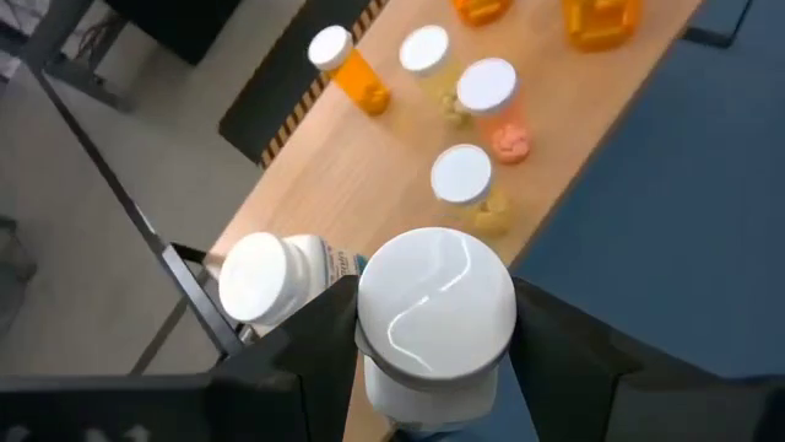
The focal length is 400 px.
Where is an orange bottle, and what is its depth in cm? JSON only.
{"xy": [601, 20], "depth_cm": 21.7}
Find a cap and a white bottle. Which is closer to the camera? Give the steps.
Cap: at (331, 47), depth ~ 22.6 cm
White bottle: at (279, 270), depth ~ 14.7 cm
Compare the depths: 14.7 < 22.6
Closer to the camera: white bottle
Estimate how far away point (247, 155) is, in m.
1.803
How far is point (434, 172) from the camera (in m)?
0.172
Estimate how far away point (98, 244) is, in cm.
213.7
